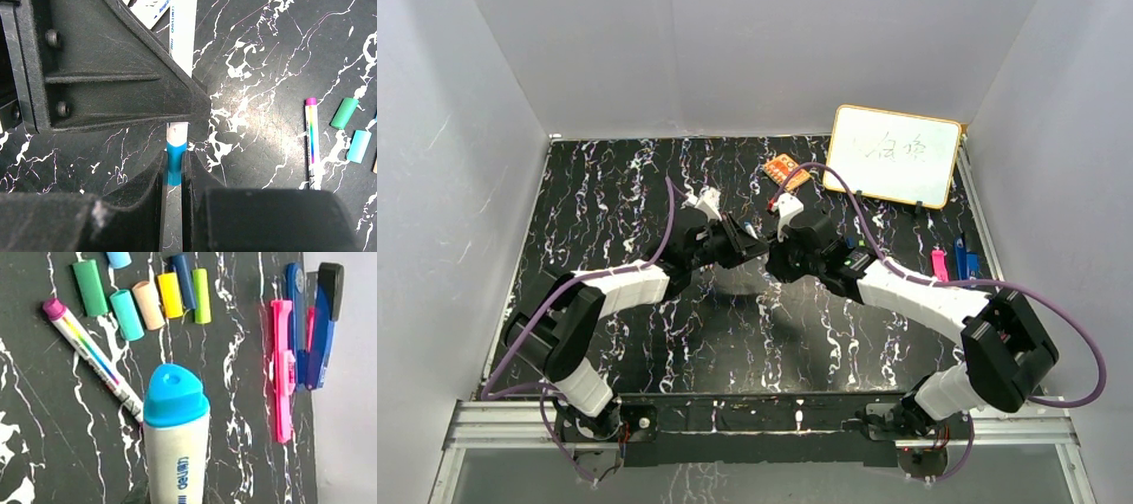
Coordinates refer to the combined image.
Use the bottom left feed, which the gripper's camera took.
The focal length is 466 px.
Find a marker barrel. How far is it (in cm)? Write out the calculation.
Position in the image: (174, 471)
Opposite edges: (150, 490), (203, 490)
Apparent span = 203 - 150 = 53 px
True span: about 1.3 cm
Distance from the camera = focal length * true span / apparent span = 466 * 1.3 / 53 = 11.4 cm
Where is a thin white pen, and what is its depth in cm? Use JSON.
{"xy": [97, 362], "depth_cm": 26.4}
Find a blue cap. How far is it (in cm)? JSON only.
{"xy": [174, 394], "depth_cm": 9.5}
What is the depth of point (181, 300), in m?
0.35
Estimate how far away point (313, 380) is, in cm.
55.8
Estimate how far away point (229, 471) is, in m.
0.43
